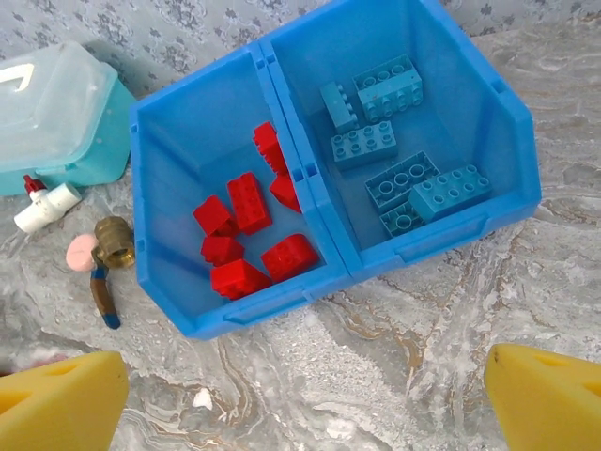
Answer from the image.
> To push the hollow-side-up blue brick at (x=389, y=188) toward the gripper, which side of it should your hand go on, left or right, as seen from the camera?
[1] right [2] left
1
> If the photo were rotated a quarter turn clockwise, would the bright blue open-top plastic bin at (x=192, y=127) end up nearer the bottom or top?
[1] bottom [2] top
2
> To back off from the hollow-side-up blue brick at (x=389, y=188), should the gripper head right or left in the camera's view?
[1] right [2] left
2
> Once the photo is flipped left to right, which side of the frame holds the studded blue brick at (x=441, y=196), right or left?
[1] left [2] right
1
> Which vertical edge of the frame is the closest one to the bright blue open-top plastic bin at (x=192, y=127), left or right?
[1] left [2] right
1
